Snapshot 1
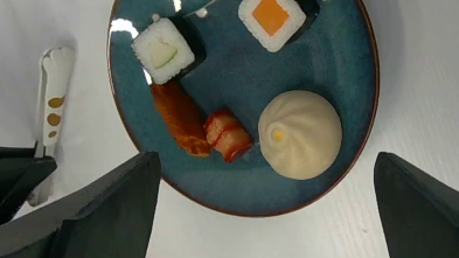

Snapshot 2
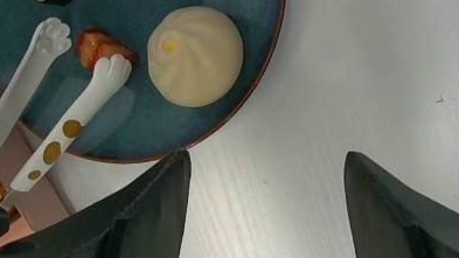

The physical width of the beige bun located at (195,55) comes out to 5.4cm.
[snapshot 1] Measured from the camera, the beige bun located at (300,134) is 28.4cm away.
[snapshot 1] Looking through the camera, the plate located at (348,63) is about 29.2cm away.
